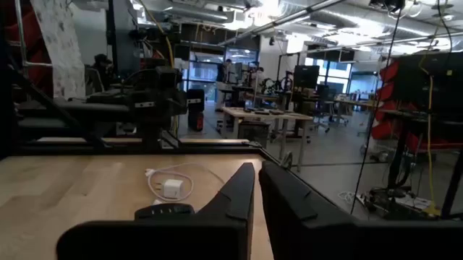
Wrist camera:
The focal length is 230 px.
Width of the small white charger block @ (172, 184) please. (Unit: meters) approximately 0.038 m
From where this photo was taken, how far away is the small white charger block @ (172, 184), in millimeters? approximately 494 mm
